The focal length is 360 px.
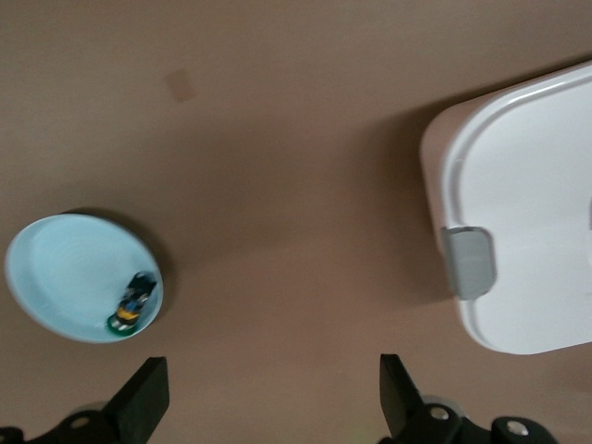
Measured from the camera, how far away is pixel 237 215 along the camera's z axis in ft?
1.401

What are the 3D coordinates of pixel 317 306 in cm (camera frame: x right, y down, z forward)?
(2.5, 10.8, 47.9)

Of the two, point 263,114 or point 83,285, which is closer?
point 263,114

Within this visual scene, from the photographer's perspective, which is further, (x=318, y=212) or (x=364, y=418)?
(x=364, y=418)

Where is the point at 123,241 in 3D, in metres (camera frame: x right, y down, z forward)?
(-0.214, 0.019, 0.435)

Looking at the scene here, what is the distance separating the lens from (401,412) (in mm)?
116

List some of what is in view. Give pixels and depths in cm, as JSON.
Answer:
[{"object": "small green switch", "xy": [129, 307], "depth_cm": 43.5}, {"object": "blue plate", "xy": [65, 268], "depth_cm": 45.3}, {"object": "grey clip", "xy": [467, 262], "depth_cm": 27.9}]

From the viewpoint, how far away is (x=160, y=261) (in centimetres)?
45.1

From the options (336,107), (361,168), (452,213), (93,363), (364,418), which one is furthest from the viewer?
(364,418)

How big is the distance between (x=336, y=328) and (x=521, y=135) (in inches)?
13.36

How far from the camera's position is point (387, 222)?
0.432 metres

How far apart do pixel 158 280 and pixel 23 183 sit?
0.188 m

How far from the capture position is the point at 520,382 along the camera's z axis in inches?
21.16

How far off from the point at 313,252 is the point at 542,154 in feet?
0.869

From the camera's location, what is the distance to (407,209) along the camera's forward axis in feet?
1.395

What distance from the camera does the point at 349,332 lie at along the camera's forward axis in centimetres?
49.7

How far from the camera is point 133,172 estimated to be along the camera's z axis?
40.6cm

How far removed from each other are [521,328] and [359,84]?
276 millimetres
